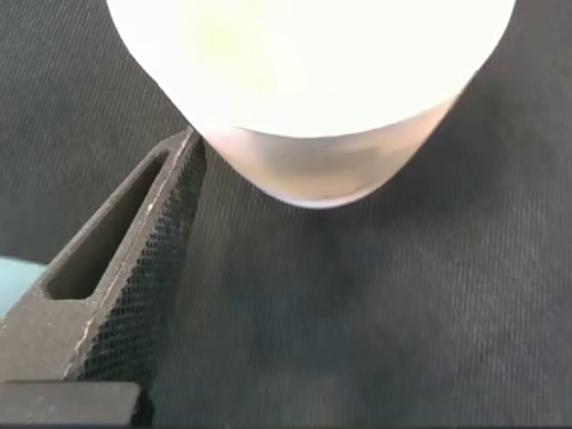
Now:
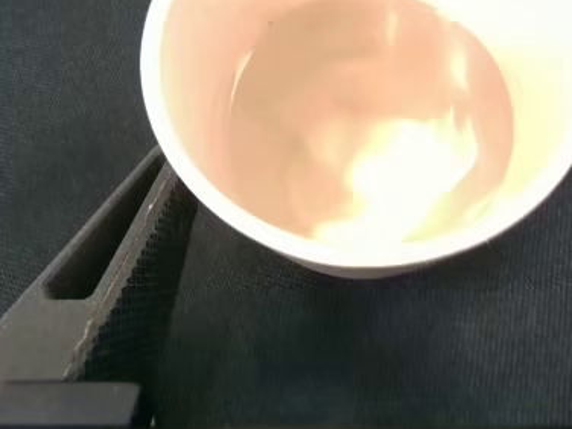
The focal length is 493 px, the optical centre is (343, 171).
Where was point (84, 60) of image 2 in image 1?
[48, 18]
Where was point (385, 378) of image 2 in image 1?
[351, 301]
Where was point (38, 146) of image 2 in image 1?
[7, 102]
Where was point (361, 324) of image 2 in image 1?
[327, 254]
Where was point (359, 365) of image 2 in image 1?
[326, 291]
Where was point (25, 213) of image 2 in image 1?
out of view
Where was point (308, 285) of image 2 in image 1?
[275, 220]
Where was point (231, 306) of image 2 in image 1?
[203, 243]
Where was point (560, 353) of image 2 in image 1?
[512, 271]
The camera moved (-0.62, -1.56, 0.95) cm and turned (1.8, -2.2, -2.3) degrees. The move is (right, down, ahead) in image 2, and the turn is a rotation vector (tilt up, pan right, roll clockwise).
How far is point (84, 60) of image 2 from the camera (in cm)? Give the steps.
In image 1: (48, 18)
Lens distortion: small
Corrected for the turn = (48, 18) rotated by (-1.8, 2.2, 2.3) degrees = (82, 27)
Shift in y = 27 − 60 = -33 px
Pixels from centre = 27 − 171 = -144 px
Depth = (focal length × move down − pixels from centre × move ahead) ÷ shift = (493 × (-1.56) − (-144) × 0.95) ÷ (-33) = (-769.08 − (-136.8)) ÷ (-33) = -632.28 ÷ (-33) = 19.2 cm
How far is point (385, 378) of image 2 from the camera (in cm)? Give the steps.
In image 1: (351, 301)
Lens distortion: small
Corrected for the turn = (351, 301) rotated by (-1.8, 2.2, 2.3) degrees = (365, 318)
Shift in y = 318 − 378 = -60 px
Pixels from centre = 318 − 171 = 147 px
Depth = (focal length × move down − pixels from centre × move ahead) ÷ shift = (493 × (-1.56) − 147 × 0.95) ÷ (-60) = (-769.08 − 139.65) ÷ (-60) = -908.73 ÷ (-60) = 15.1 cm
